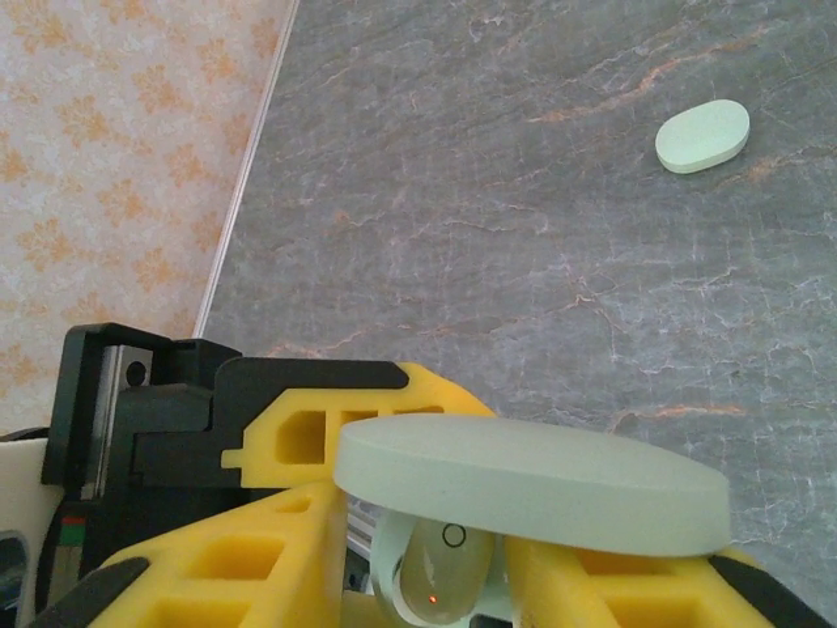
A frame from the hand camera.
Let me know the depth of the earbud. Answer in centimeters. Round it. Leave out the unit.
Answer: 9
